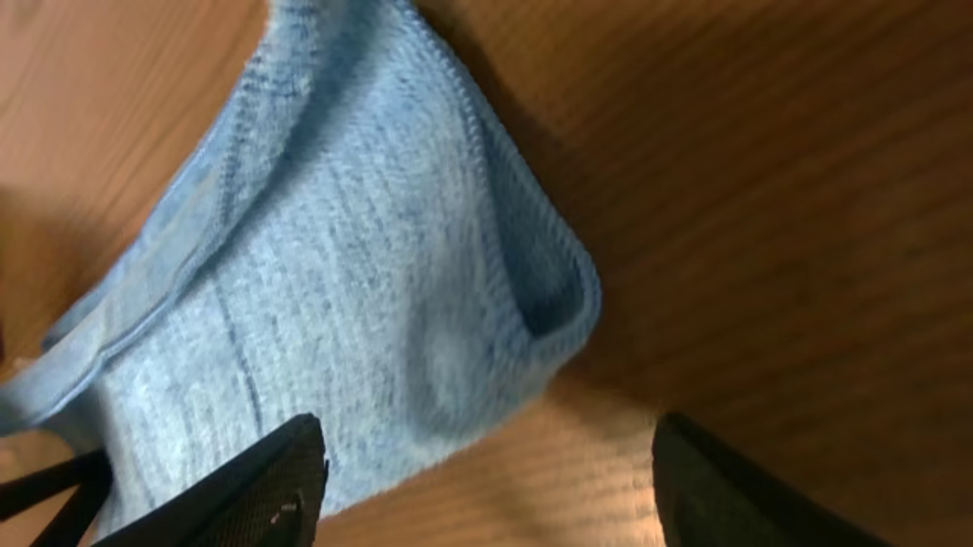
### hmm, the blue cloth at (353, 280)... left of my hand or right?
Left.

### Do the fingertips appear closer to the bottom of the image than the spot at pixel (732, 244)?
Yes.

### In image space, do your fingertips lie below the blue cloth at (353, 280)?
Yes.

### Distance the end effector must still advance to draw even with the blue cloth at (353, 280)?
2.1 inches.

